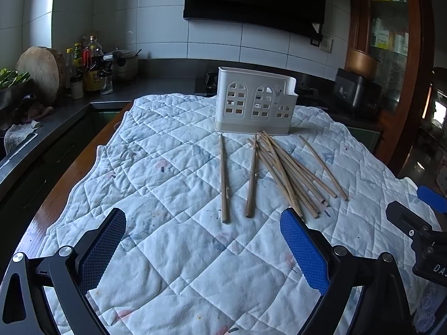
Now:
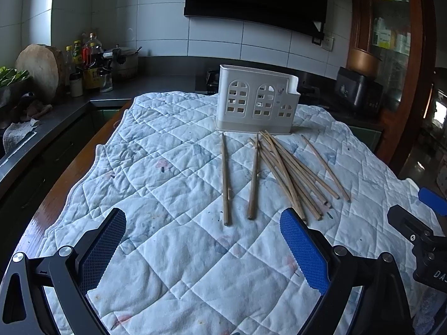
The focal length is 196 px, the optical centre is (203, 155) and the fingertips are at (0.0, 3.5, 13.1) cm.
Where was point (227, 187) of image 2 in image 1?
[226, 186]
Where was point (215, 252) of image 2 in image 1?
[214, 249]
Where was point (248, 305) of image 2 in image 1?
[247, 300]
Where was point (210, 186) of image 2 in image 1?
[208, 185]
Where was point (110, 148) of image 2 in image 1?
[111, 149]
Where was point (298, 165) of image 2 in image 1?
[296, 165]
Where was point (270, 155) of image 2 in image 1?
[268, 156]
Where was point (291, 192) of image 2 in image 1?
[289, 191]
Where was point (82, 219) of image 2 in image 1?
[83, 217]
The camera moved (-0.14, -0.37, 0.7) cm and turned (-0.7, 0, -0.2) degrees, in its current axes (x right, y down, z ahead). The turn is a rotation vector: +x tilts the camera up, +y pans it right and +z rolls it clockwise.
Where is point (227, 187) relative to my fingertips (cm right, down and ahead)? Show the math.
Match in image 1: (226, 186)
Lens distortion: small
With the camera's turn undone = (226, 186) rotated by (0.7, 0, 0.2) degrees = (226, 184)
Shift in y = 184 - 187 = -3 px, too small to triangulate
Depth by eye: about 27.7 cm
Right of the camera = (x - centre x) * depth / focal length = (227 - 203) * 27.7 / 196 = 3.4 cm
Down from the camera = (y - centre y) * depth / focal length = (187 - 155) * 27.7 / 196 = 4.5 cm
From the fingertips = (right, down, depth) - fingertips = (3.4, 4.5, 27.7) - (0.0, 3.5, 13.1) = (3.4, 1.0, 14.6) cm
Would closing now pinch that exact spot? no
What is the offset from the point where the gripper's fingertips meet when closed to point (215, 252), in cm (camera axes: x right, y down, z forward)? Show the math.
Match in image 1: (214, 249)
Lens distortion: too large to triangulate
Depth by eye: about 19.3 cm
Right of the camera: about 1.3 cm
Down from the camera: about 10.6 cm
From the fingertips = (right, down, depth) - fingertips = (1.3, 10.6, 19.3) - (0.0, 3.5, 13.1) = (1.3, 7.1, 6.2) cm
Would closing now pinch that exact spot? no
